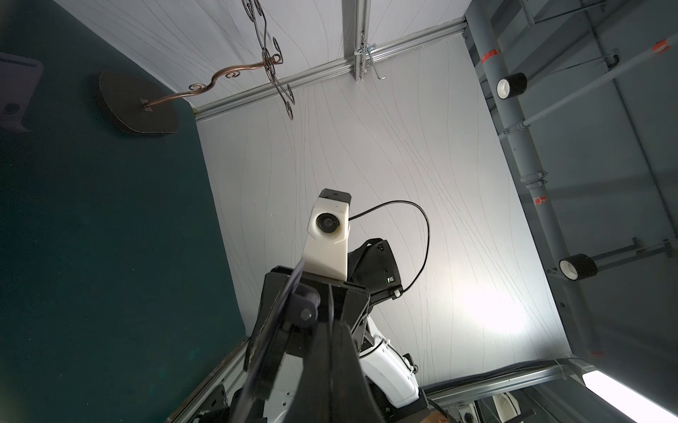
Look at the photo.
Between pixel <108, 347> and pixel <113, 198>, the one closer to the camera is pixel <108, 347>.
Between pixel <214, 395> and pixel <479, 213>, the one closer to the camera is pixel <214, 395>.
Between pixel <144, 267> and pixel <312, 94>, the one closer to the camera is pixel <144, 267>.
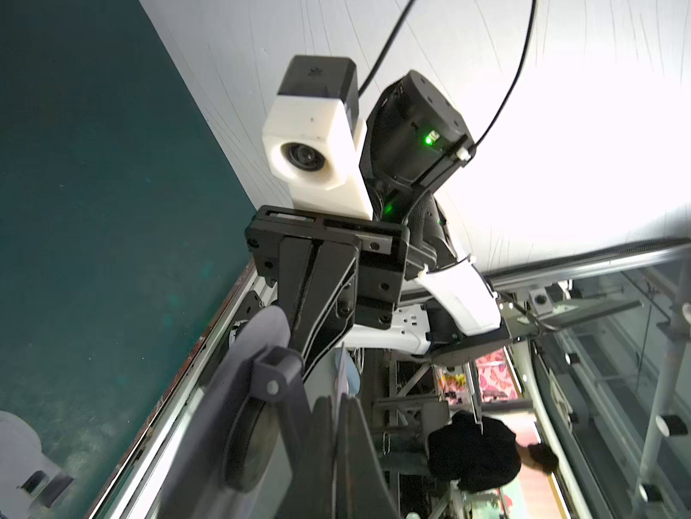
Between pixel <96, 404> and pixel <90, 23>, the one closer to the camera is pixel <96, 404>.
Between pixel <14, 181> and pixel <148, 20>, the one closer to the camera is pixel <14, 181>.
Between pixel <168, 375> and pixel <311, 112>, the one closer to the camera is pixel <311, 112>.
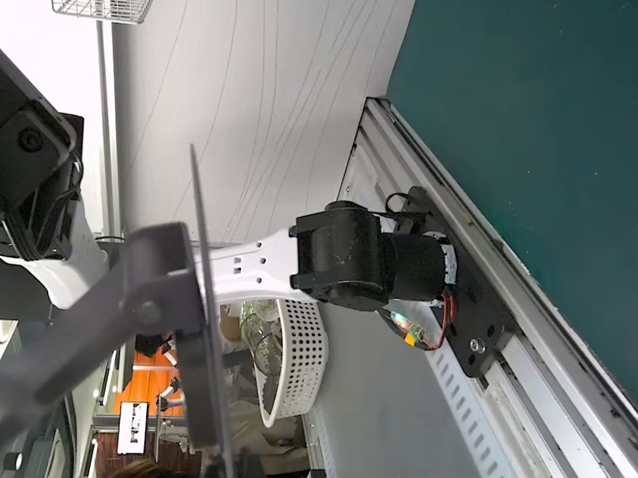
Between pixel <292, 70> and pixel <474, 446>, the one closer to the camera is pixel <474, 446>.
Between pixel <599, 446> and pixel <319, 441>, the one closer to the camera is pixel <599, 446>.
